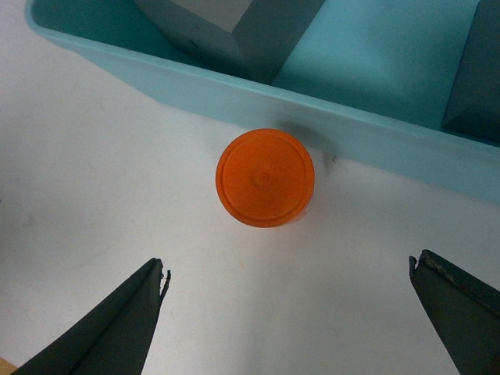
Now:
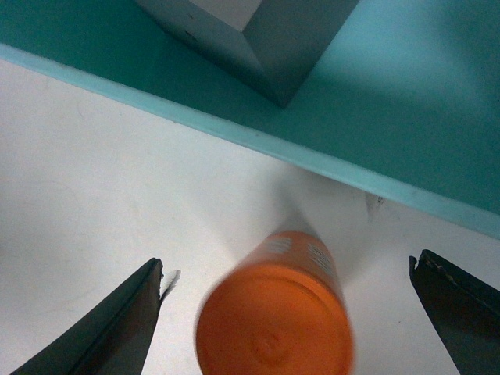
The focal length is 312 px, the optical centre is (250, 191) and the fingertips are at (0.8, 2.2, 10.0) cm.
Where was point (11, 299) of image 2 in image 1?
[42, 260]
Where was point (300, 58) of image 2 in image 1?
[273, 57]
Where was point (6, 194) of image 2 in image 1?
[39, 174]
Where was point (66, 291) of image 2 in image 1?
[91, 248]
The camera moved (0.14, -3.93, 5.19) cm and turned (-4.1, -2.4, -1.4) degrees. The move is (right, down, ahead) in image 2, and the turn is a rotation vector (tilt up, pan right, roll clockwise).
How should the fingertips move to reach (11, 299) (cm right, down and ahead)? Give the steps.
Same point in image 1: (42, 260)
Lens distortion: small
Corrected for the turn = (42, 260) rotated by (4.1, 2.4, 1.4) degrees = (61, 231)
Disparity in y = 231 - 299 = -68 px
Pixels from centre = 231 - 191 = 40 px
Depth = (focal length * move down - pixels from centre * move ahead) / disparity = (312 * (-3.93) - 40 * 5.19) / (-68) = (-1226.16 - 207.6) / (-68) = -1433.76 / (-68) = 21.1 cm
Right of the camera: about -16.4 cm
Down from the camera: about 7.5 cm
Offset = (right, down, depth) - fingertips = (-16.4, 7.5, 21.1) - (0.8, 2.2, 10.0) = (-17.2, 5.3, 11.1) cm
Between the fingers? no
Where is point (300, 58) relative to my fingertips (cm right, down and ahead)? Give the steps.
Same point in image 1: (273, 57)
Lens distortion: small
Corrected for the turn = (273, 57) rotated by (4.1, 2.4, 1.4) degrees = (291, 30)
Disparity in y = 30 - 58 = -28 px
Pixels from centre = 30 - 191 = -161 px
Depth = (focal length * move down - pixels from centre * move ahead) / disparity = (312 * (-3.93) - (-161) * 5.19) / (-28) = (-1226.16 - (-835.59)) / (-28) = -390.57 / (-28) = 13.9 cm
Right of the camera = (x - centre x) * depth / focal length = (300 - 250) * 13.9 / 312 = 2.2 cm
Down from the camera = (y - centre y) * depth / focal length = (58 - 191) * 13.9 / 312 = -5.9 cm
Offset = (right, down, depth) - fingertips = (2.2, -5.9, 13.9) - (0.8, 2.2, 10.0) = (1.4, -8.1, 3.9) cm
Between the fingers? no
